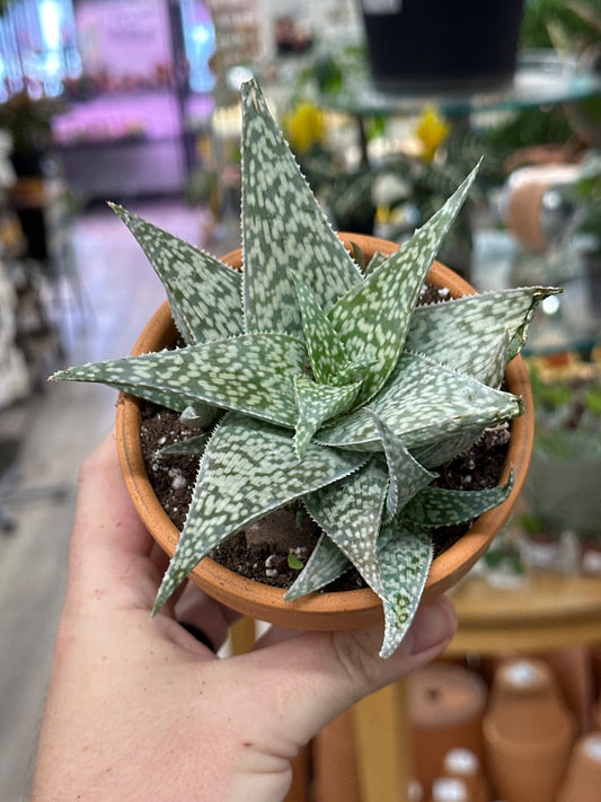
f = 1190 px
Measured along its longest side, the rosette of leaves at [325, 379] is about 0.14 meters.
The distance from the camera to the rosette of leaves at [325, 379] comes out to 0.31 meters.
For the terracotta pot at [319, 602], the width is 0.10 meters.
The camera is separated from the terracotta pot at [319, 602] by 0.30 meters.
